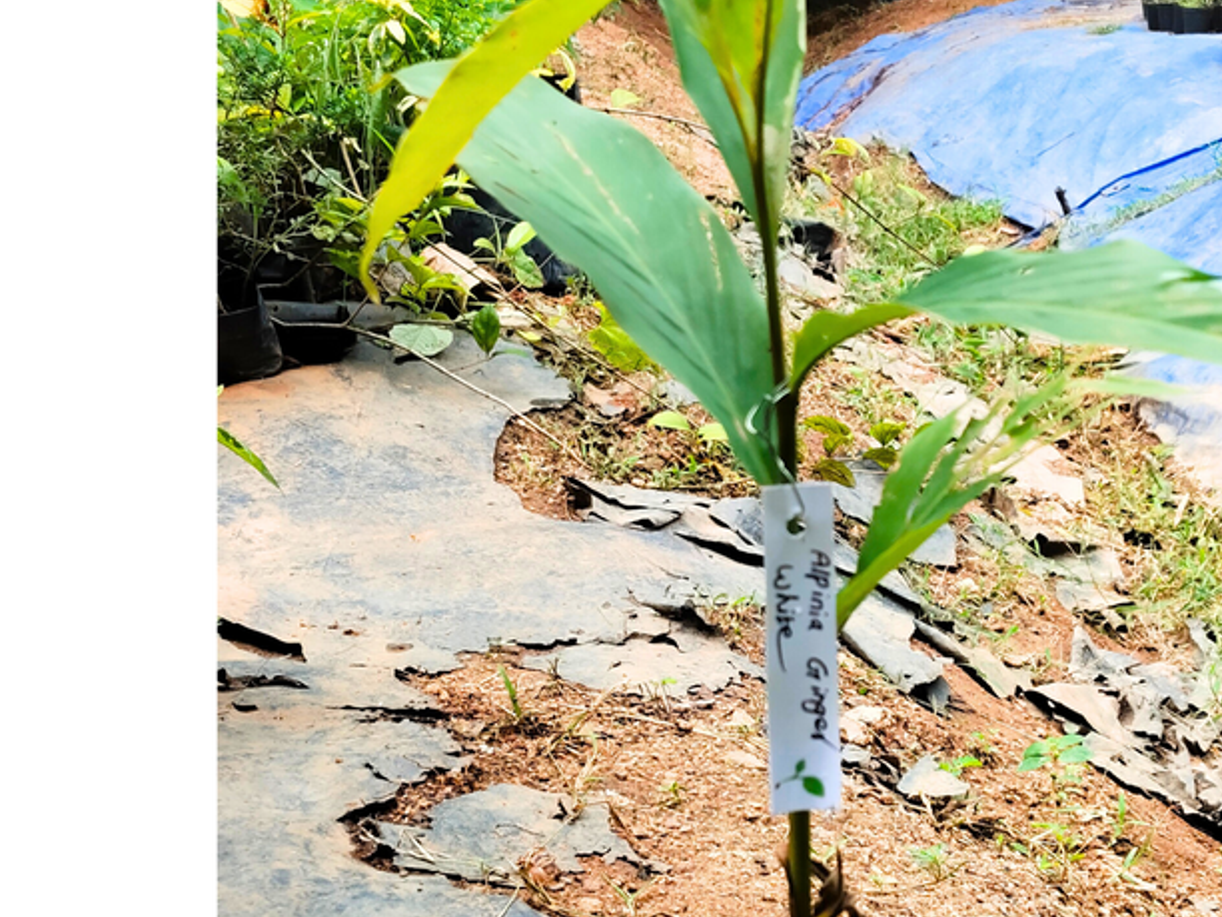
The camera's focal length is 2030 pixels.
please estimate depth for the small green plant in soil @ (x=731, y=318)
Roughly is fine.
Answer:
25 inches
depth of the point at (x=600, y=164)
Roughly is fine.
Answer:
25 inches
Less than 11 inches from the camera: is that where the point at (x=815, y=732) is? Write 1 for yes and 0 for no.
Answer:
0
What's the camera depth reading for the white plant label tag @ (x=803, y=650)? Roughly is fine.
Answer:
25 inches
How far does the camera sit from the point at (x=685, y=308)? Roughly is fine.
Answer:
25 inches
